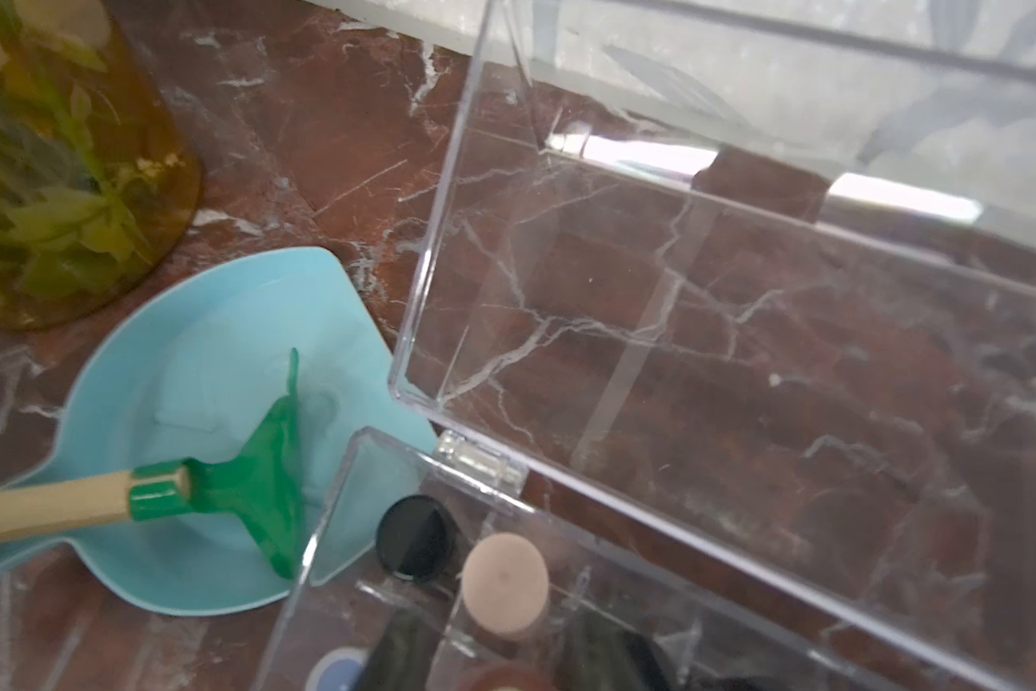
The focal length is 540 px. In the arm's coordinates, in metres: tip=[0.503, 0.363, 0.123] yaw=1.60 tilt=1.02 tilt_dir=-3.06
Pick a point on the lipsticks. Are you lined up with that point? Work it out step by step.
Lipsticks: at (504, 587)
Spot straight below the gripper: (503, 640)
Error right in the picture ≈ 0.000 m
Error up in the picture ≈ 0.010 m
Picture right, in the arm's axes = (cos(yaw), sin(yaw)) = (cos(1.60), sin(1.60)) = (-0.029, 1.000)
Picture up, in the arm's axes = (-sin(yaw), cos(yaw)) = (-1.000, -0.029)
Move = error right · picture right + error up · picture up = 0.000 · (-0.029, 1.000) + 0.010 · (-1.000, -0.029) = (-0.010, 0.000) m
Goal = tip + move = (0.503, 0.363) + (-0.010, 0.000) = (0.493, 0.363) m
Distance to move = √((-0.010)² + 0.000²) = 0.010 m
Lined up (within 0.02 m)? 0.010 < 0.02, so yes
